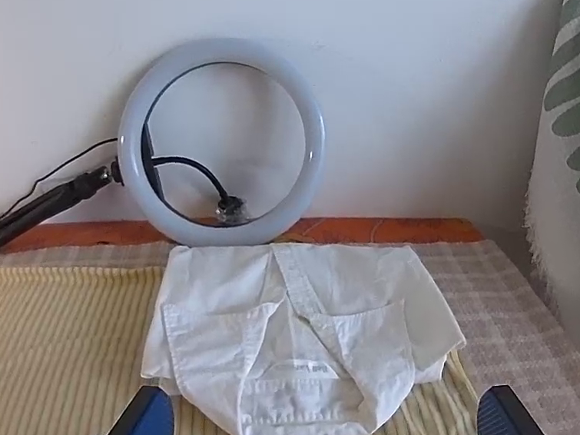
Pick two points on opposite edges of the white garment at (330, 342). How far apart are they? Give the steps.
True span ≈ 25.7 cm
Edges: (145, 348), (463, 339)
Span in pixels = √((463 − 145)² + (348 − 339)²) = 318 px
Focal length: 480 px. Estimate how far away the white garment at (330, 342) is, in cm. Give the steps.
Distance from the camera = focal length × true span / span in pixels = 480 × 25.7 / 318 = 38.8 cm
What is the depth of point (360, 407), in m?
0.35
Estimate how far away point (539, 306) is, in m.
0.51
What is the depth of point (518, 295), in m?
0.53
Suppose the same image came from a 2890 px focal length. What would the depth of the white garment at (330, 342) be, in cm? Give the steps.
Distance from the camera = focal length × true span / span in pixels = 2890 × 25.7 / 318 = 233.6 cm
